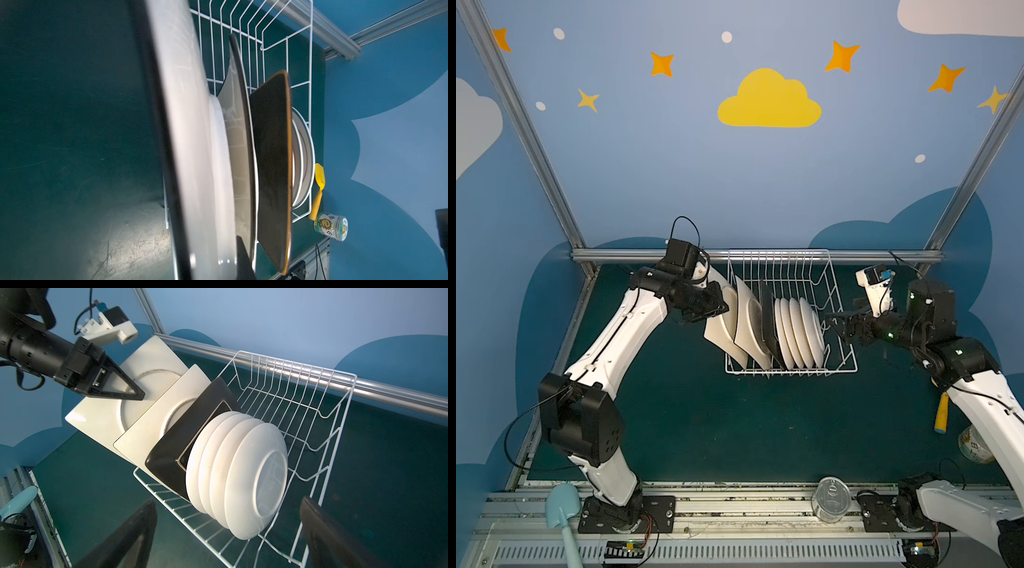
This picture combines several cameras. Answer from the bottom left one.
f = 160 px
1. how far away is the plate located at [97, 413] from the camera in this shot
From the viewpoint of this photo, the plate located at [97, 413] is 25.2 centimetres away.
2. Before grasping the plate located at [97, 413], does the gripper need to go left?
Yep.
